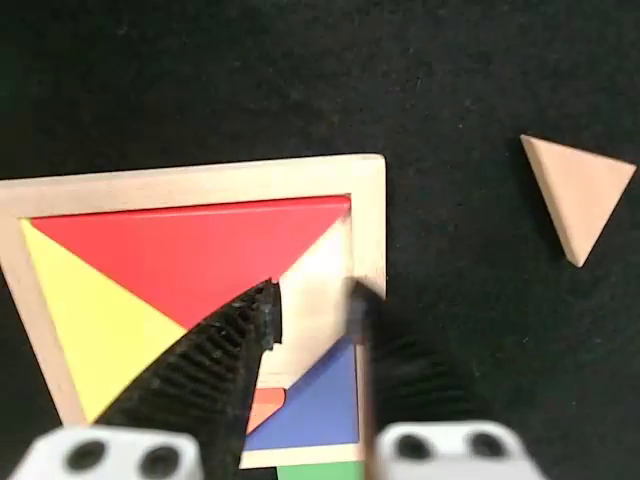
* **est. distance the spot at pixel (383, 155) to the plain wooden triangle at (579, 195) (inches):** 2.6
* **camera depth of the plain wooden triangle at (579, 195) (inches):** 5.9
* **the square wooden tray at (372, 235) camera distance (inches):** 5.9
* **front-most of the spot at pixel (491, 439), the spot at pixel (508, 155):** spot at pixel (491, 439)
